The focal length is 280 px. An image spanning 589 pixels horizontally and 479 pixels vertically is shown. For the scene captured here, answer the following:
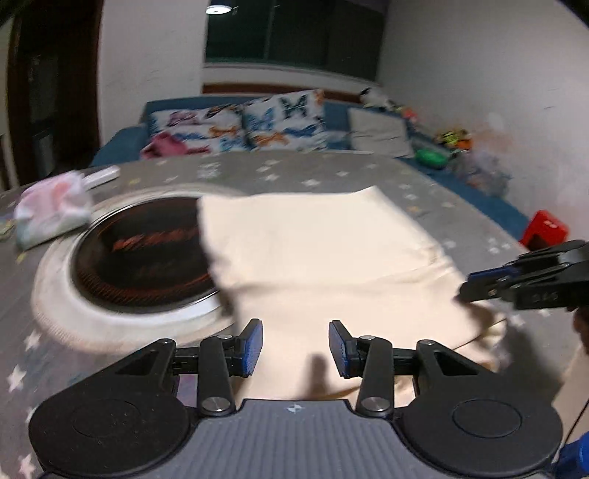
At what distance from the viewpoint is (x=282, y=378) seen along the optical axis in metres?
0.153

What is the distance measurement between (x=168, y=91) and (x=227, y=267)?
1.930 meters

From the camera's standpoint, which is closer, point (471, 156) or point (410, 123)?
point (471, 156)

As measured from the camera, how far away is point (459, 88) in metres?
1.794

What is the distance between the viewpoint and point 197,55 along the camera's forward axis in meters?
1.453

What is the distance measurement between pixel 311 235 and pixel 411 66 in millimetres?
3000

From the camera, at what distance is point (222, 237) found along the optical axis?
0.979 ft

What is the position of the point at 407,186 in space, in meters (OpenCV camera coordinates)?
(0.240, -0.156, 0.539)

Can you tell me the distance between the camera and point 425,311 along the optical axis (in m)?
0.220

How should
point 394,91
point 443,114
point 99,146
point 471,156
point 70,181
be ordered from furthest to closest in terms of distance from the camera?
point 394,91, point 443,114, point 471,156, point 99,146, point 70,181

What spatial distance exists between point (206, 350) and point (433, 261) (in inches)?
11.08

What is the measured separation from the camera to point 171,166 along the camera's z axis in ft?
1.601

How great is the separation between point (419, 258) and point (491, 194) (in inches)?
77.42

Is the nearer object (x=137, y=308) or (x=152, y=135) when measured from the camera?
(x=137, y=308)

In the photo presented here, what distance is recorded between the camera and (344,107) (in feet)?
6.529

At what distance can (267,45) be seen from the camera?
2109 mm

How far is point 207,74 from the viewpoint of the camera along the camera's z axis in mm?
1857

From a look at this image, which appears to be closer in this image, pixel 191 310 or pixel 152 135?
pixel 191 310

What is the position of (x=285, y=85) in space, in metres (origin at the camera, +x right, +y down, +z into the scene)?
(-0.090, -1.548, 2.097)

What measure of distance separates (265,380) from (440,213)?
44.4 centimetres

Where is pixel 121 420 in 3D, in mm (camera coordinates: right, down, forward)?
(-42, 39, 47)

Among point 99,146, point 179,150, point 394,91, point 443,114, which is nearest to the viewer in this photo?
point 179,150

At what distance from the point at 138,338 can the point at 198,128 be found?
1.689m
